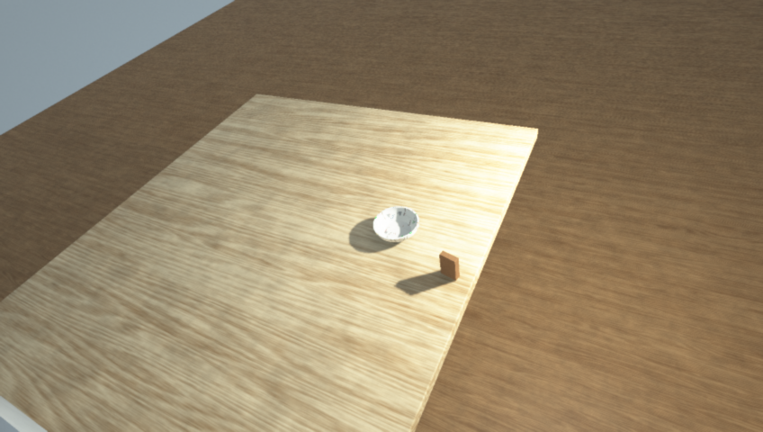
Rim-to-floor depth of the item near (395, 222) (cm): 2.6 cm
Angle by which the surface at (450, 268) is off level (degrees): 90°
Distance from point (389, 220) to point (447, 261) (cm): 20.9 cm
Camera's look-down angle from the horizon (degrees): 43°
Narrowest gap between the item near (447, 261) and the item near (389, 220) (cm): 9.8 cm
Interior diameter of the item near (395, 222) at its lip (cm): 9.5 cm
